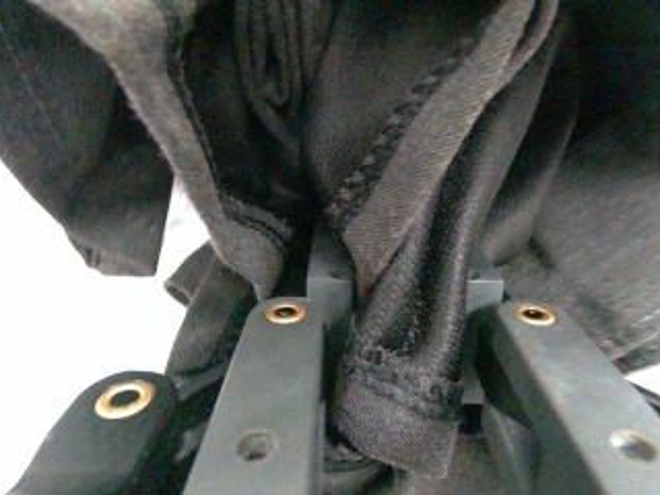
So which is further, point (x=421, y=168) or point (x=531, y=196)?
Answer:
Point (x=531, y=196).
So which is further, point (x=520, y=308) or point (x=557, y=110)?
Answer:
Point (x=557, y=110).
How far does point (x=211, y=205) lie from the point of view of this shot?
Answer:
7.7 cm.
Along the viewing direction, how far away is point (x=469, y=95)?
Answer:
7.0 cm.
Estimate how far from the lens point (x=333, y=178) is.
Answer:
9.2 cm.
How far are point (x=421, y=168) and point (x=557, y=110) from each other?
Answer:
4.4 cm.
